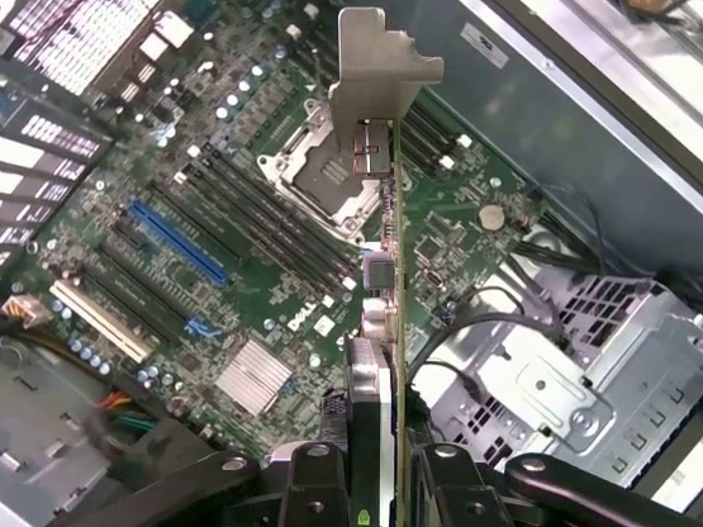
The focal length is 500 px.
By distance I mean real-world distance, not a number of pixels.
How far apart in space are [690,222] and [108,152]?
386 millimetres

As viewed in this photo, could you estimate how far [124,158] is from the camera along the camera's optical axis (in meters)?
0.38

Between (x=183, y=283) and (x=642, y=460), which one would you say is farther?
(x=183, y=283)

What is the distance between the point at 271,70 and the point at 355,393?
30.9 centimetres

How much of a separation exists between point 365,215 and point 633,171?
183 mm

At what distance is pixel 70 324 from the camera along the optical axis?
375 mm

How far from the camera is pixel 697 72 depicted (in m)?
0.41

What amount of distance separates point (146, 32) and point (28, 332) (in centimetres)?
23.2

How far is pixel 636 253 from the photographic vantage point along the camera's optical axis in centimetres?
35.8

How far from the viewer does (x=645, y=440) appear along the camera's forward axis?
12.18 inches

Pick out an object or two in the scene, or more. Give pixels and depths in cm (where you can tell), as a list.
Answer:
- green motherboard (262, 193): 37.6 cm
- silver drive cage (579, 383): 30.8 cm
- gpu (379, 294)

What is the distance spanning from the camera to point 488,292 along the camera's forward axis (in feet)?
1.28

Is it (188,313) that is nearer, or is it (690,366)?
(690,366)

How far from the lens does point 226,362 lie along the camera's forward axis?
0.38 meters

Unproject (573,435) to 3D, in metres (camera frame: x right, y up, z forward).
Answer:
(0.138, -0.107, 0.309)

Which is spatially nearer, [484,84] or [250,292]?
[484,84]

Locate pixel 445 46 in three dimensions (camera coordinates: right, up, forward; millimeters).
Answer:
(57, 133, 305)

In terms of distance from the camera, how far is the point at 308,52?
1.231 feet
